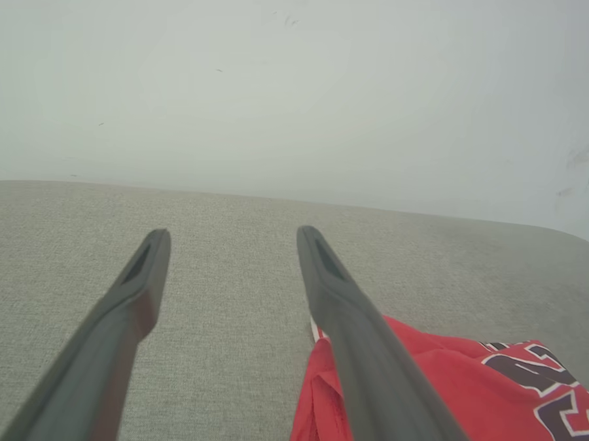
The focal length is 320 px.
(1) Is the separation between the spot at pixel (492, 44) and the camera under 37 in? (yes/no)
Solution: Yes.
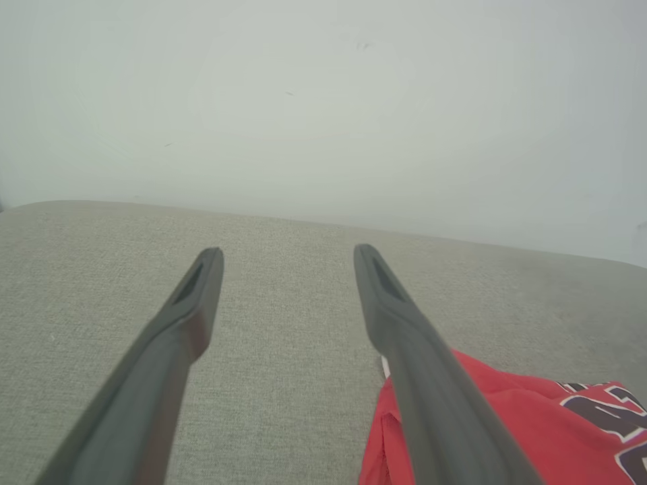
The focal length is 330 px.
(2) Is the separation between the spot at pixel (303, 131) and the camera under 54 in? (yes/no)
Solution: Yes.
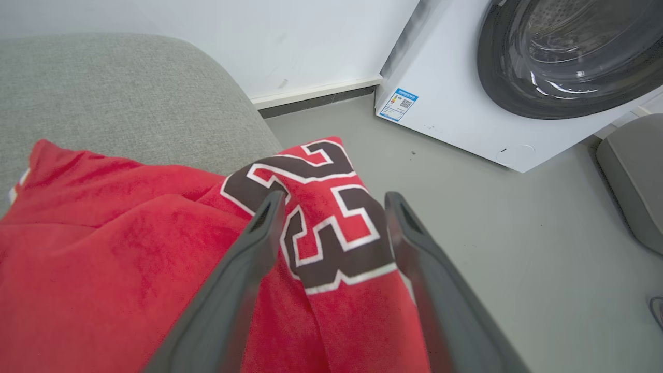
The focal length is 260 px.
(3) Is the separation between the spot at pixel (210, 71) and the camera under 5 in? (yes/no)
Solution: No.
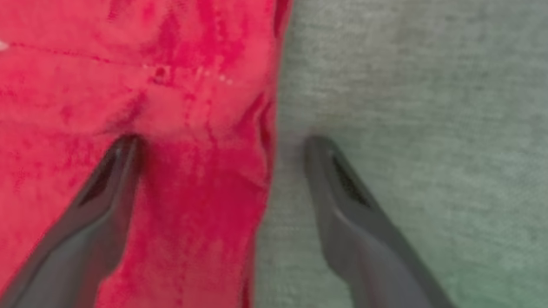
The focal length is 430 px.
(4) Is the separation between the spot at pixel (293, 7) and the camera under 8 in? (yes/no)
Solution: Yes.
